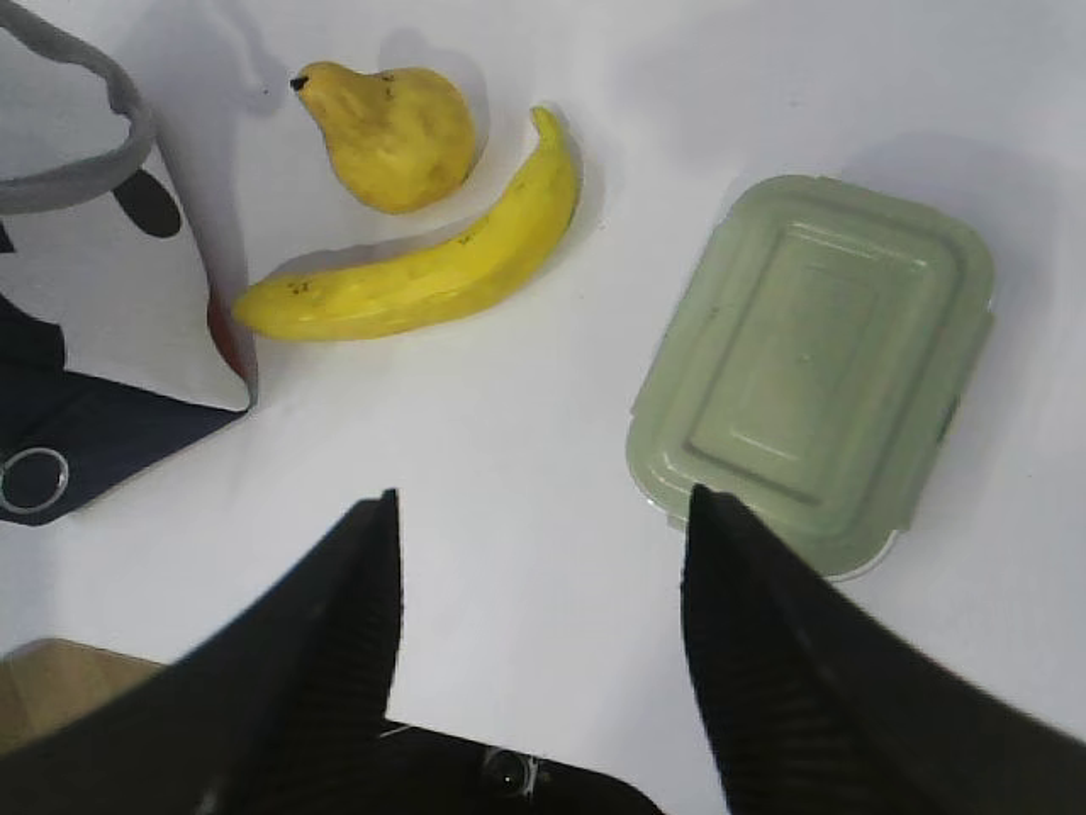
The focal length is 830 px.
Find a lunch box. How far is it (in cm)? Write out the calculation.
Location: (811, 370)
Endpoints: (675, 310), (949, 424)
Span in the image = √((949 − 675)² + (424 − 310)²) = 297 px
True span ≈ 10.8 cm
Distance = focal length × true span / span in the image = 830 × 10.8 / 297 = 30.2 cm
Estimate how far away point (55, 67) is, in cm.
38.3
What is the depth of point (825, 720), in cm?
6.9
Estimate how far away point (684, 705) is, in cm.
35.6
